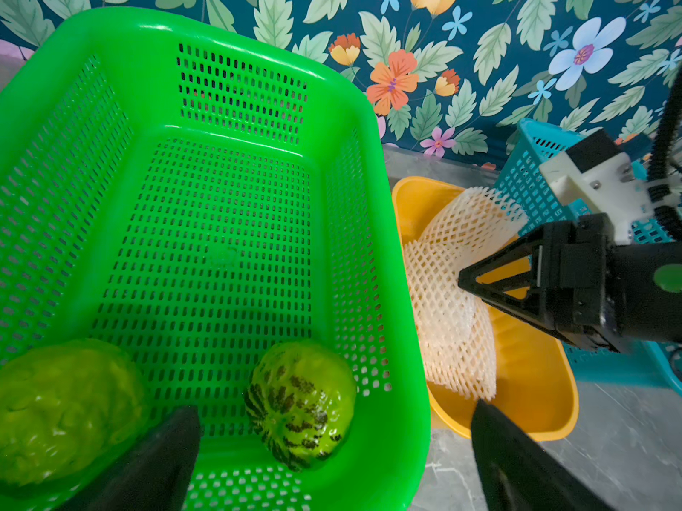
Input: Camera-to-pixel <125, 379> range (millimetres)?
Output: around 165 millimetres
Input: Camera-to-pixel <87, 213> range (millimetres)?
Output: around 237 millimetres
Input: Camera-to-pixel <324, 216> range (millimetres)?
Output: around 329 millimetres
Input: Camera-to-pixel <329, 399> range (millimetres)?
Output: around 169 millimetres
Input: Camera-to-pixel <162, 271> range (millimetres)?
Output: around 245 millimetres
